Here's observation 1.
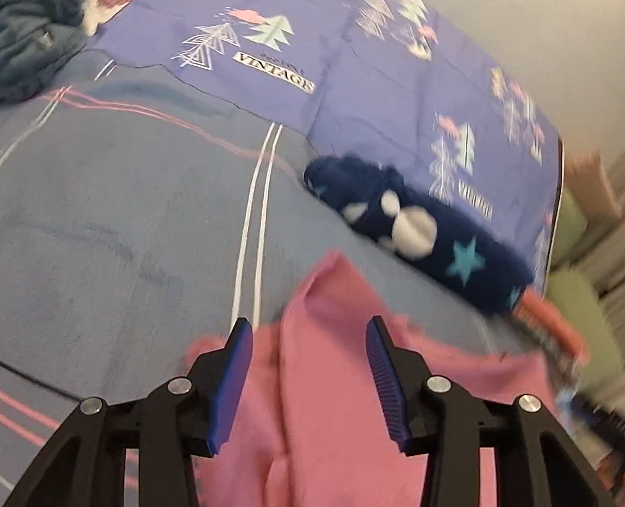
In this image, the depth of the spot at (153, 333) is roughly one hundred sixty-three millimetres.
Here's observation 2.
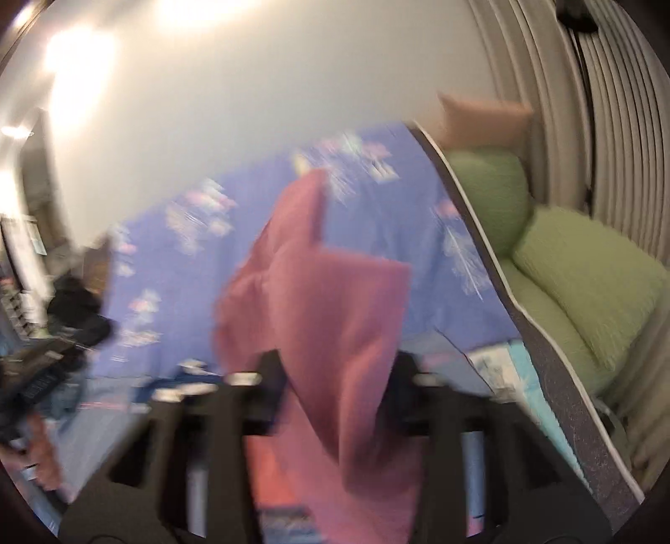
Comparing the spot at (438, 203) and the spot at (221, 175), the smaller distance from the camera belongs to the spot at (438, 203).
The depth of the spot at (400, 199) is seven hundred eighty-one millimetres.
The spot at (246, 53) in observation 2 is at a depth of seven hundred ninety-two millimetres.
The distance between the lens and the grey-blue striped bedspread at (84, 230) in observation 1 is one hundred ninety-two millimetres.
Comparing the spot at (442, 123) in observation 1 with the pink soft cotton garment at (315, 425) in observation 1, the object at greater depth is the spot at (442, 123) in observation 1.
